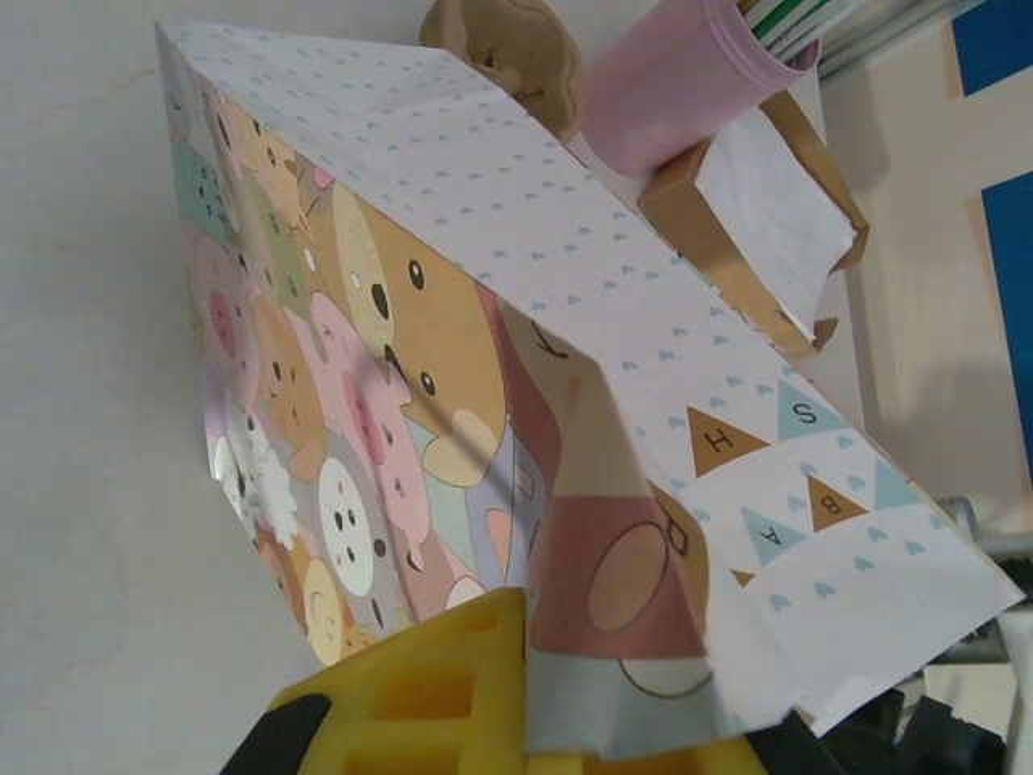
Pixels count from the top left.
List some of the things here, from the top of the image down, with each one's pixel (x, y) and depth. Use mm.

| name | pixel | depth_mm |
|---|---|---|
| pink cup | [686, 70] | 443 |
| cardboard tissue box | [673, 202] | 527 |

